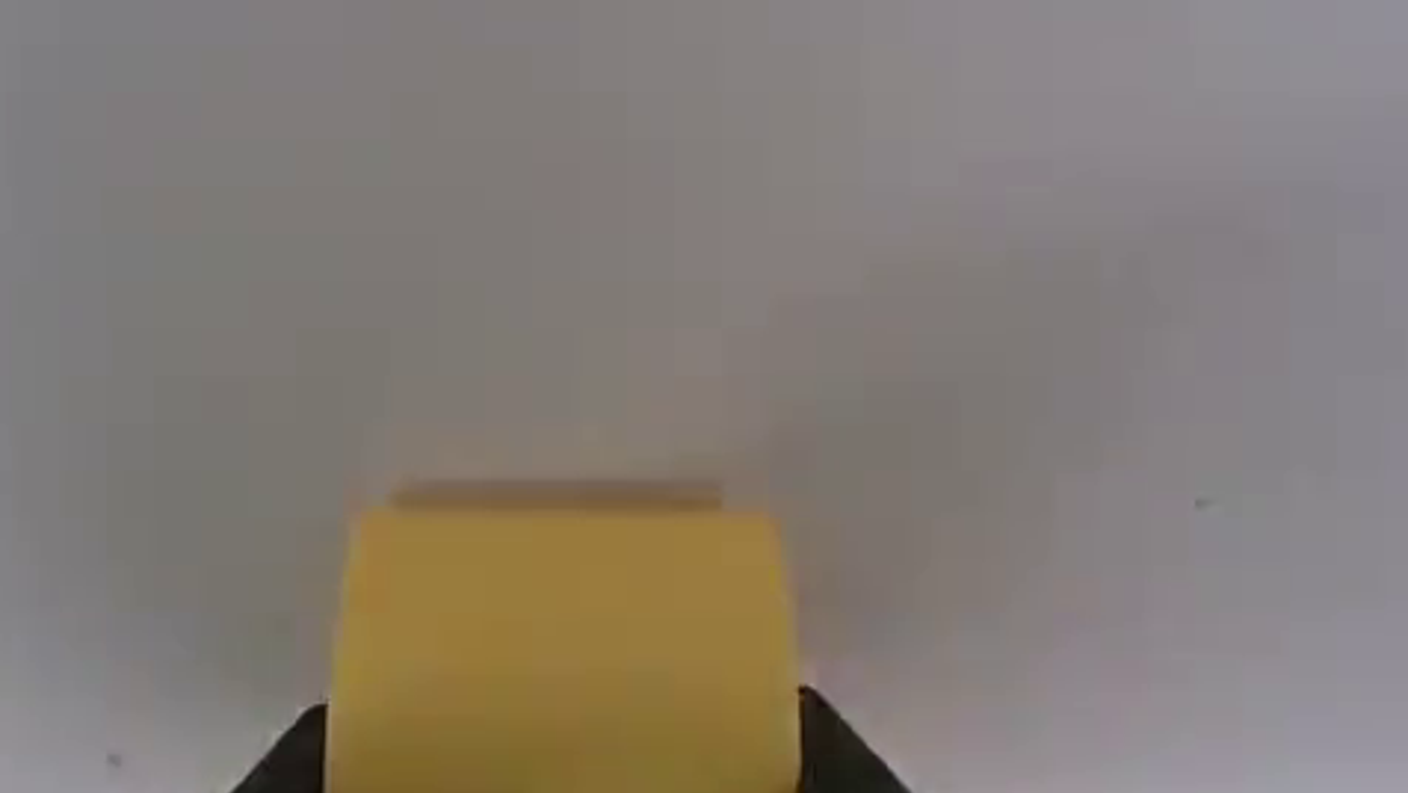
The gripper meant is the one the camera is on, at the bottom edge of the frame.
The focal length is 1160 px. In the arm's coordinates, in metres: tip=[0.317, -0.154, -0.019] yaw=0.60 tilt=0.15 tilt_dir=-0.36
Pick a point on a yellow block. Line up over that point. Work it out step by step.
Yellow block: pixel (563, 655)
Going straight down, the gripper lands at: (563, 758)
Offset right in the picture ≈ -0.001 m
Offset up in the picture ≈ 0.020 m
Picture right, in the arm's axes = (cos(yaw), sin(yaw)) = (cos(0.60), sin(0.60)) = (0.825, 0.565)
Picture up, in the arm's axes = (-sin(yaw), cos(yaw)) = (-0.565, 0.825)
Move = offset right × picture right + offset up × picture up = -0.001 × (0.825, 0.565) + 0.020 × (-0.565, 0.825) = (-0.012, 0.016) m
New position = tip + move = (0.317, -0.154) + (-0.012, 0.016) = (0.305, -0.138) m
Distance to move = √((-0.012)² + 0.016²) = 0.02000 m
Lined up before the move (within 0.02 m)? 0.02000 ≥ 0.02, so no
